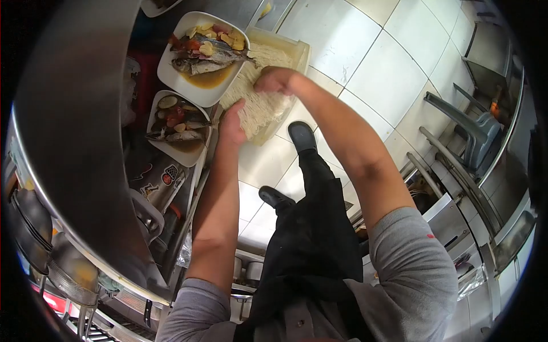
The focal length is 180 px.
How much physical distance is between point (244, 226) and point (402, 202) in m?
1.444

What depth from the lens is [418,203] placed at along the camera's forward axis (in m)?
0.909

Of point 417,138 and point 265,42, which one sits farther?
point 417,138

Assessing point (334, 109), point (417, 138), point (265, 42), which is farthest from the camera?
point (417, 138)

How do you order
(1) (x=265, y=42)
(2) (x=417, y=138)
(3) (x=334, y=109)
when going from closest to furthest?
(3) (x=334, y=109) < (1) (x=265, y=42) < (2) (x=417, y=138)

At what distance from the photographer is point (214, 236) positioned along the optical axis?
28.7 centimetres

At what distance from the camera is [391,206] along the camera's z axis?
0.183 meters

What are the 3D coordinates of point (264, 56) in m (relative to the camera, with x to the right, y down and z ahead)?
(-0.027, -0.306, 0.410)

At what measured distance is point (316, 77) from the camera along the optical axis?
2.343ft

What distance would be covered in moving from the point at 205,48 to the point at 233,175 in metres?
0.264

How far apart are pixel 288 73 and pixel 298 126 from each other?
1.707 ft

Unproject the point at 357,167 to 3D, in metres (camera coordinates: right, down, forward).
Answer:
(0.134, -0.002, 0.262)

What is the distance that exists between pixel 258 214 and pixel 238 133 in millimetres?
980

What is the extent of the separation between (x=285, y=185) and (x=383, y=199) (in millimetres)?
940

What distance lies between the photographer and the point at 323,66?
680 mm

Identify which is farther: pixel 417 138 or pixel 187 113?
pixel 417 138

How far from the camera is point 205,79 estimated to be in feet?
0.883

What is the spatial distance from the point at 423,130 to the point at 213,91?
1.155 metres

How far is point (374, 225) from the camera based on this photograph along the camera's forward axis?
0.192m

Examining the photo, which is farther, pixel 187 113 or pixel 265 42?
pixel 265 42

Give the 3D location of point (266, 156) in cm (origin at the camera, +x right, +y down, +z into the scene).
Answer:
(-4.5, -7.1, 99.8)

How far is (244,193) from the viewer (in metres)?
1.232

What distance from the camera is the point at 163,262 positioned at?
458mm
